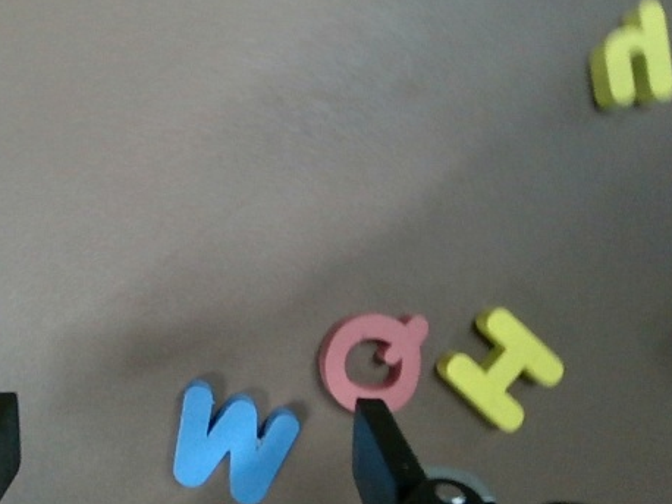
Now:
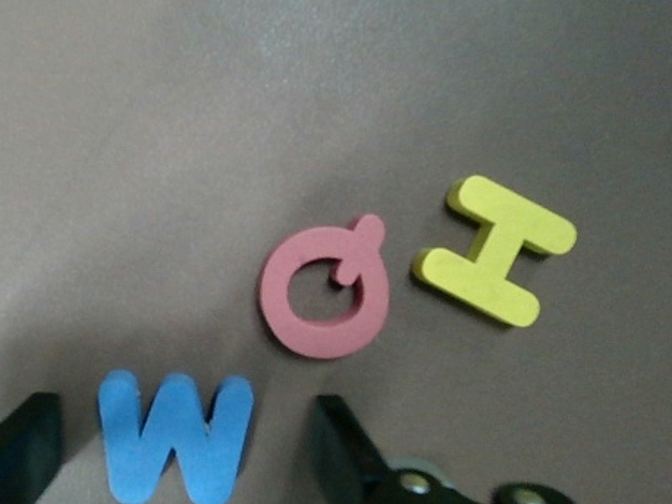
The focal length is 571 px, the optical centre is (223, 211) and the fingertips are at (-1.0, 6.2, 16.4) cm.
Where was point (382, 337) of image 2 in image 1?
[403, 409]
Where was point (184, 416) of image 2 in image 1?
[243, 429]
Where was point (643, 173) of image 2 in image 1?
[621, 342]
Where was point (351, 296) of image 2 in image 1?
[387, 373]
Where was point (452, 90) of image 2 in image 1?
[499, 242]
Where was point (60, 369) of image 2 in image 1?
[156, 370]
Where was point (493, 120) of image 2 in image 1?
[523, 272]
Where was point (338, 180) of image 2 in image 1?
[401, 285]
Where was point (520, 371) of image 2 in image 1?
[495, 462]
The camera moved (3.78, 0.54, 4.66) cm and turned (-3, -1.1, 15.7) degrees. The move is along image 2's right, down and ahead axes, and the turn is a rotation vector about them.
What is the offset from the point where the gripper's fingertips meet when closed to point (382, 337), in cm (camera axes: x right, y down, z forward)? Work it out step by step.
In image 1: (403, 409)
Lens distortion: small
Corrected for the turn = (403, 409) rotated by (3, 1.1, -15.7) degrees = (455, 321)
Disparity in x = 455 - 382 = 73 px
Pixels from centre = 455 - 223 = 232 px
Depth = (focal length · move right - pixels from centre · move ahead) / disparity = (571 · 3.78 - 232 · 4.66) / 73 = (2158.38 - 1081.12) / 73 = 1077.26 / 73 = 14.8 cm
Right of the camera = (x - centre x) · depth / focal length = (382 - 223) · 14.8 / 571 = 4.1 cm
Down from the camera = (y - centre y) · depth / focal length = (337 - 211) · 14.8 / 571 = 3.3 cm
Offset = (right, down, depth) - fingertips = (4.1, 3.3, 14.8) - (-1.0, 6.2, 16.4) = (5.1, -2.9, -1.6) cm
Between the fingers? no
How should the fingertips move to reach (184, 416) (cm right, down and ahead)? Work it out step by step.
In image 1: (243, 429)
Lens distortion: small
Corrected for the turn = (243, 429) rotated by (3, 1.1, -15.7) degrees = (307, 381)
Disparity in x = 307 - 184 = 123 px
Pixels from centre = 307 - 223 = 84 px
Depth = (focal length · move right - pixels from centre · move ahead) / disparity = (571 · 3.78 - 84 · 4.66) / 123 = (2158.38 - 391.44) / 123 = 1766.94 / 123 = 14.4 cm
Right of the camera = (x - centre x) · depth / focal length = (184 - 223) · 14.4 / 571 = -1.0 cm
Down from the camera = (y - centre y) · depth / focal length = (416 - 211) · 14.4 / 571 = 5.2 cm
Offset = (right, down, depth) - fingertips = (-1.0, 5.2, 14.4) - (-1.0, 6.2, 16.4) = (0.0, -1.0, -2.0) cm
Between the fingers? maybe
